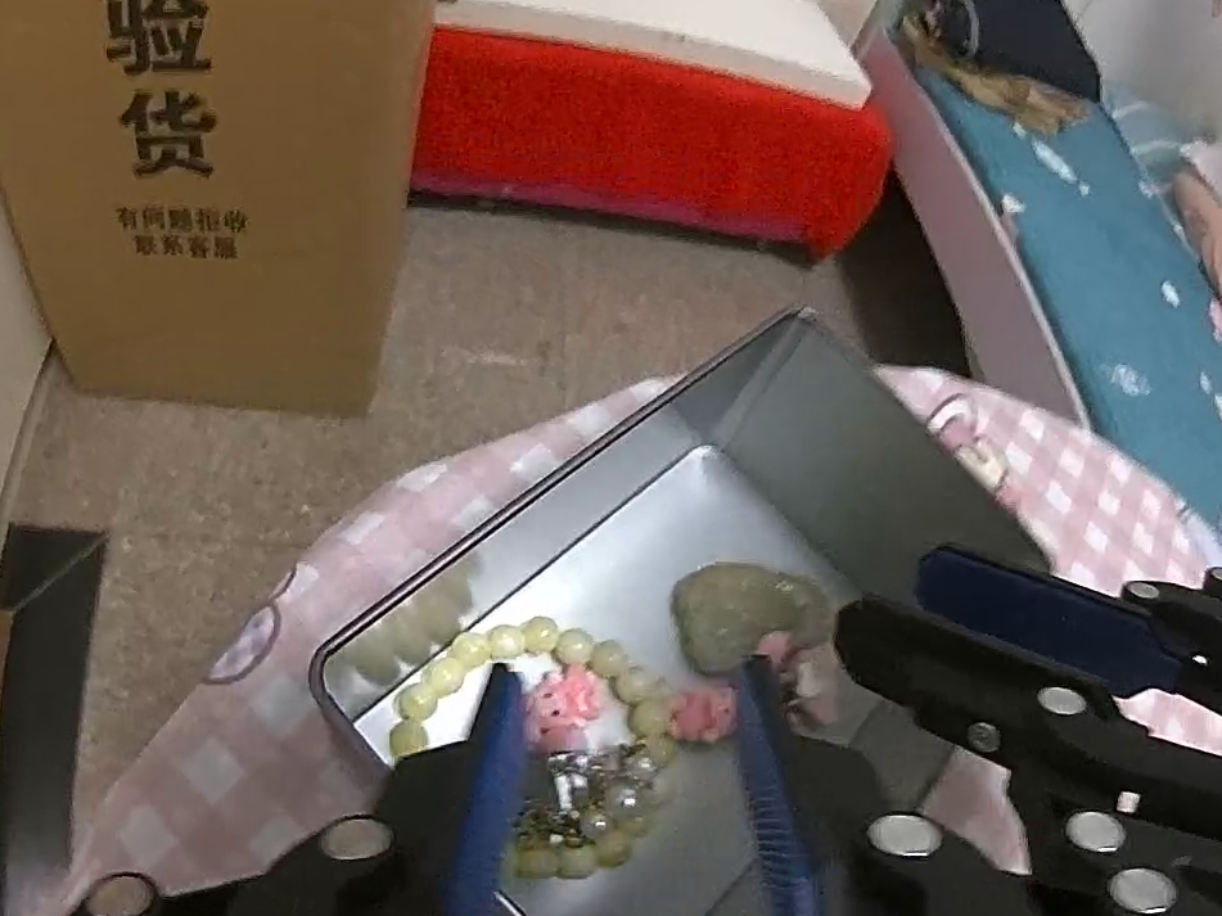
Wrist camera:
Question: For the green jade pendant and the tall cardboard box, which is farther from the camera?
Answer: tall cardboard box

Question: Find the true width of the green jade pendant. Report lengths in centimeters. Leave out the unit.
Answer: 2.6

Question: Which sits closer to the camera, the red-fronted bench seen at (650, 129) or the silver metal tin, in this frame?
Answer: silver metal tin

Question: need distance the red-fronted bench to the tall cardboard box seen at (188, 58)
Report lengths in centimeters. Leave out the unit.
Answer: 69.8

